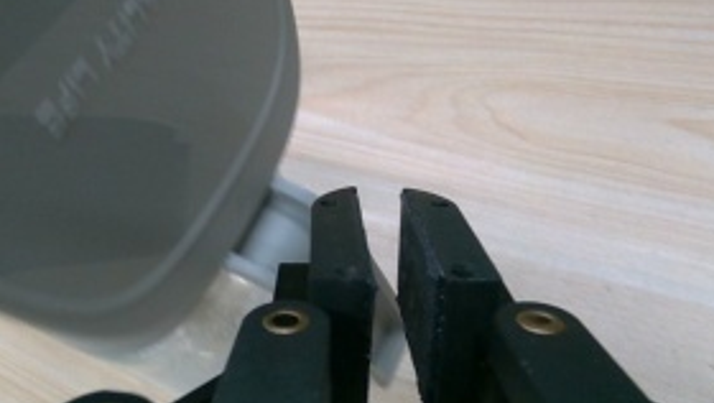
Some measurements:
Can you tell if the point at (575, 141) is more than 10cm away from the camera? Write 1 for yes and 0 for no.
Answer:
1
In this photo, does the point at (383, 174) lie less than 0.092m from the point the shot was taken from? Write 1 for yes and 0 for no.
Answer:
0
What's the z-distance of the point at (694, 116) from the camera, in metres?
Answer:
about 0.206m
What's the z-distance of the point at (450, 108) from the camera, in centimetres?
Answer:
about 23.8cm
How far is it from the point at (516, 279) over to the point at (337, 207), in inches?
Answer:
about 4.2in
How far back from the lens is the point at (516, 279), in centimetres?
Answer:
about 19.0cm
